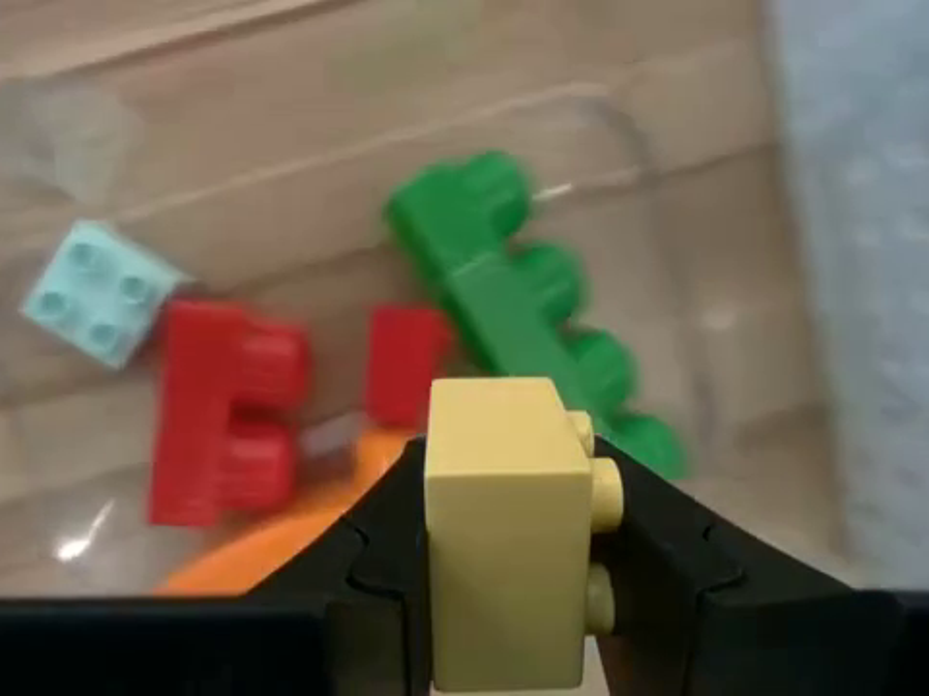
When swapping the light blue brick @ (105, 287) and the green brick @ (509, 290), which object travels toward the right of the frame: the light blue brick @ (105, 287) or the green brick @ (509, 290)?

the light blue brick

Which direction, right or left from the camera's perspective, does the green brick @ (509, 290) travel if someone pushes it directly toward the light blue brick @ (105, 287)?

left

